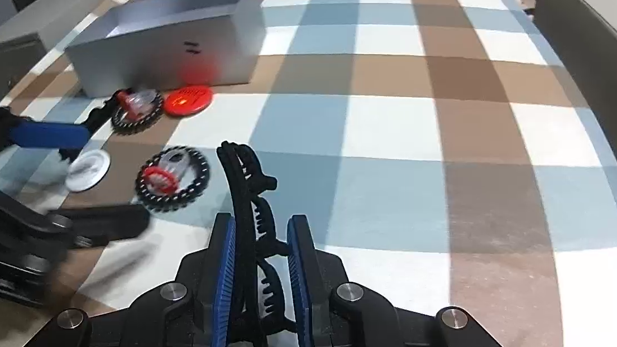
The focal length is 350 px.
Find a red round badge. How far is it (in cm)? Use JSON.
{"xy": [186, 100], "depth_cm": 27.5}
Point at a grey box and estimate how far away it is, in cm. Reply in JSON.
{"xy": [204, 35], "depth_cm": 26.2}
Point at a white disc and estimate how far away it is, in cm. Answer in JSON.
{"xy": [86, 171], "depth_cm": 24.0}
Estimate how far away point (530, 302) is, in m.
0.111
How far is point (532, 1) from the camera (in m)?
1.210
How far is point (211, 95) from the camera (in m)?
0.277
